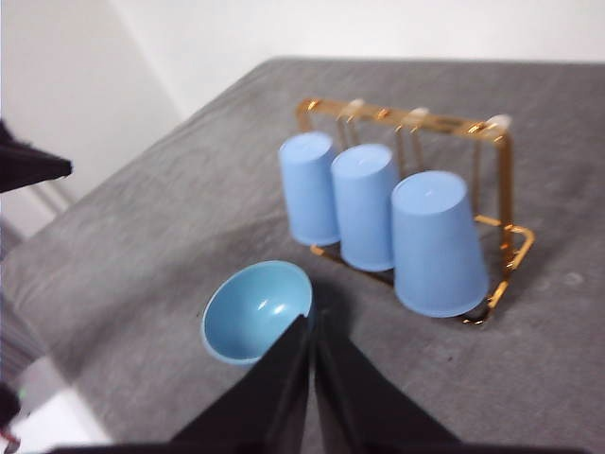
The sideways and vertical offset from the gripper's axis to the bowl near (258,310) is 5.9 centimetres left and 19.3 centimetres down.
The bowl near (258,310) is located 37.2 centimetres from the end effector's fingertips.
